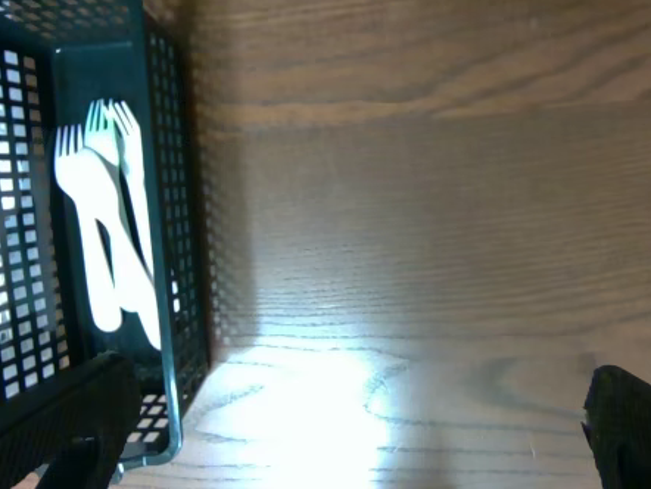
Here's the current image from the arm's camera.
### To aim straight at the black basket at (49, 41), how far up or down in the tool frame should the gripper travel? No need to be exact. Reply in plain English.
Should be 48 millimeters up.

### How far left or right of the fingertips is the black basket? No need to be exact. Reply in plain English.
It's 221 millimeters to the left.

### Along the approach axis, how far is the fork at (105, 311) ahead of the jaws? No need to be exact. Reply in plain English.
Close to 229 millimeters.

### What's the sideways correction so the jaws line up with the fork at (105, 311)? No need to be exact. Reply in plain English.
I'd say 195 millimeters to the left.

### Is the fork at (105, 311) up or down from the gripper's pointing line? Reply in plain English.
Move the gripper down.

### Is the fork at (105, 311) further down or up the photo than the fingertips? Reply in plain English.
The fork at (105, 311) is further up in the photo.

